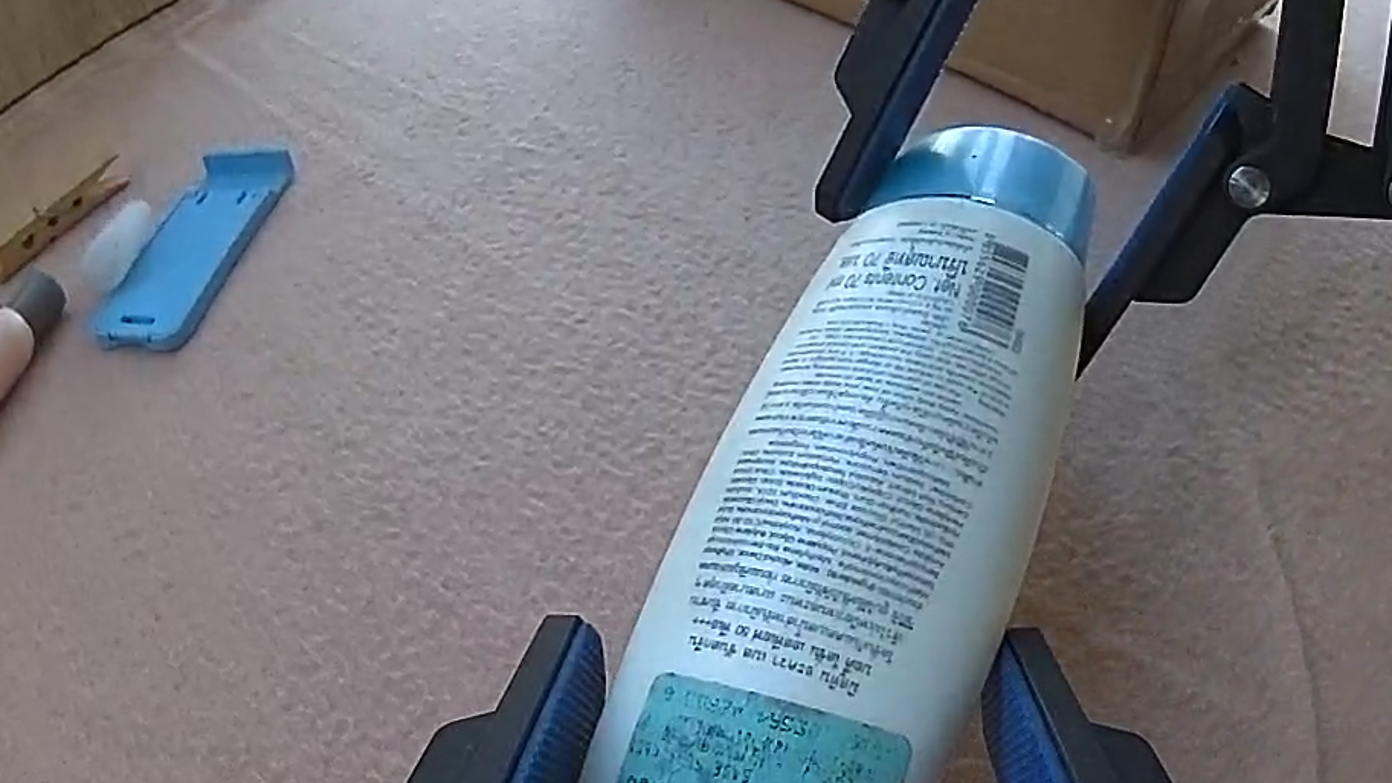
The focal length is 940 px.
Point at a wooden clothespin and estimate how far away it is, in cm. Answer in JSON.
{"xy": [96, 188], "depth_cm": 25.0}
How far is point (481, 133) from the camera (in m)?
0.270
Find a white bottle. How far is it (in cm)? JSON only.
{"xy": [826, 615], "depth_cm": 10.4}
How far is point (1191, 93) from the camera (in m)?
0.295
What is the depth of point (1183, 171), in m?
0.146
